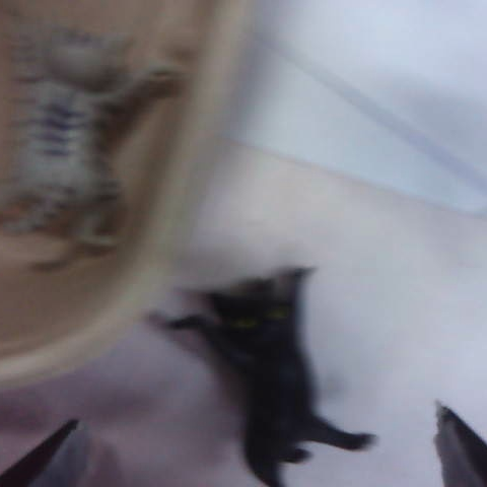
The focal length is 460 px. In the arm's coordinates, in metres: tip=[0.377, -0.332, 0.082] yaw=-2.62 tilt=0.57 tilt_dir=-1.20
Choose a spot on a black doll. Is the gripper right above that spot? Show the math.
Black doll: pixel (265, 356)
Where the gripper would land: (258, 387)
Offset right in the image ≈ 0.001 m
Offset up in the image ≈ 0.008 m
Image right, in the arm's axes = (cos(yaw), sin(yaw)) = (cos(-2.62), sin(-2.62)) = (-0.867, -0.498)
Image up, in the arm's axes = (-sin(yaw), cos(yaw)) = (0.498, -0.867)
Move = offset right * image right + offset up * image up = 0.001 * (-0.867, -0.498) + 0.008 * (0.498, -0.867) = (0.003, -0.007) m
Target = tip + move = (0.377, -0.332) + (0.003, -0.007) = (0.380, -0.339) m
Length of the move = sqrt(0.003^2 + (-0.007)^2) = 0.008 m
Lined up (within 0.02 m)? 0.008 < 0.02, so yes
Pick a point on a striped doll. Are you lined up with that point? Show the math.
Striped doll: pixel (66, 151)
Where the gripper would land: (258, 387)
Offset right in the image ≈ -0.049 m
Offset up in the image ≈ 0.061 m
Image right, in the arm's axes = (cos(yaw), sin(yaw)) = (cos(-2.62), sin(-2.62)) = (-0.867, -0.498)
Image up, in the arm's axes = (-sin(yaw), cos(yaw)) = (0.498, -0.867)
Move = offset right * image right + offset up * image up = -0.049 * (-0.867, -0.498) + 0.061 * (0.498, -0.867) = (0.073, -0.028) m
Target = tip + move = (0.377, -0.332) + (0.073, -0.028) = (0.450, -0.360) m
Length of the move = sqrt(0.073^2 + (-0.028)^2) = 0.078 m
Lined up (within 0.02 m)? 0.078 >= 0.02, so no
